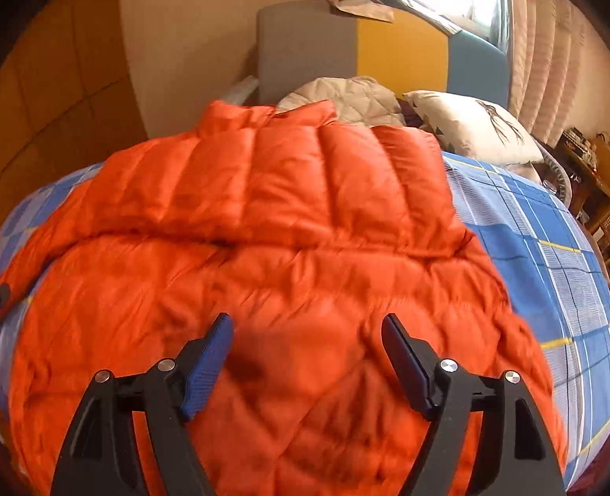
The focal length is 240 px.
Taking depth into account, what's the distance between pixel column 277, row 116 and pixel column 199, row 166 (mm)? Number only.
148
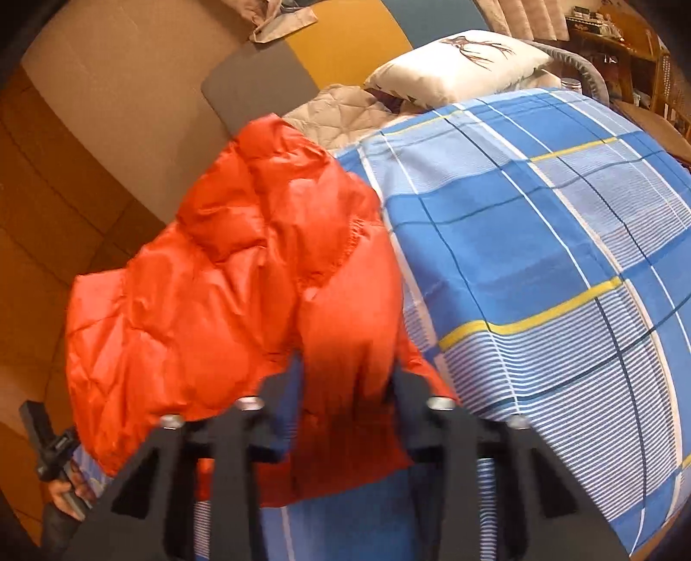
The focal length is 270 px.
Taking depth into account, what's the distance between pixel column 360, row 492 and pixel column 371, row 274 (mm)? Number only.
135
